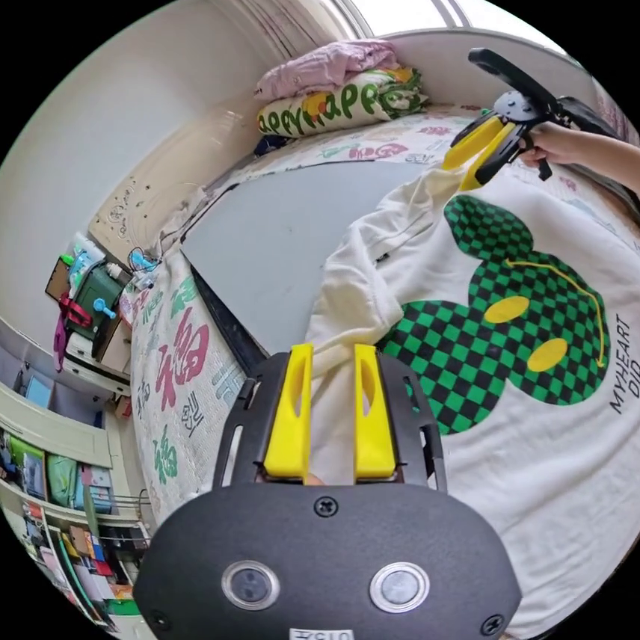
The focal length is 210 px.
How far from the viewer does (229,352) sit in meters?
0.49

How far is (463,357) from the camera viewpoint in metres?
0.25

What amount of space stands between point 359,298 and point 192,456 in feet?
1.74

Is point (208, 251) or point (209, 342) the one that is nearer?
point (209, 342)

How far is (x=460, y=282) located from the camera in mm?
300

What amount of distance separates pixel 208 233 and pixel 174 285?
36.1 cm

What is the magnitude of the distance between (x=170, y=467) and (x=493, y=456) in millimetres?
737

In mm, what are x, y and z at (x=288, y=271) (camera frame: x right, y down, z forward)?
(-76, -118, 497)

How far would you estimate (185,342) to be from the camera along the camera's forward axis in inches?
25.22

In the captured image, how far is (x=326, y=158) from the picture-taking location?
942mm

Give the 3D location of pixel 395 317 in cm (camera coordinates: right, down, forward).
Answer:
(10.6, -0.5, 28.3)

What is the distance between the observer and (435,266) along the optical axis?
33.6cm

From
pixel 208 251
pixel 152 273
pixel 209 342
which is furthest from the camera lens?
pixel 152 273

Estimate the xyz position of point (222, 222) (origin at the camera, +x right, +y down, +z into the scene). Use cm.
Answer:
(-54.3, -55.1, 104.2)

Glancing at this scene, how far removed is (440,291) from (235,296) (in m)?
0.50

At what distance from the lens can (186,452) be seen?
0.41 meters

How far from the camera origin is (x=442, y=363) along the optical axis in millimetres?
255

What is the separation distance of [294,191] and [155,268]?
1.58m

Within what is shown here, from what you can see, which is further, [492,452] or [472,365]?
[472,365]

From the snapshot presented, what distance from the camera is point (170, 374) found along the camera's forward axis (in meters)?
0.61

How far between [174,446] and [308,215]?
78.2cm

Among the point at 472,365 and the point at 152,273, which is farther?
the point at 152,273

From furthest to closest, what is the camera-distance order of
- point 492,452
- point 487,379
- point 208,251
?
point 208,251 → point 487,379 → point 492,452
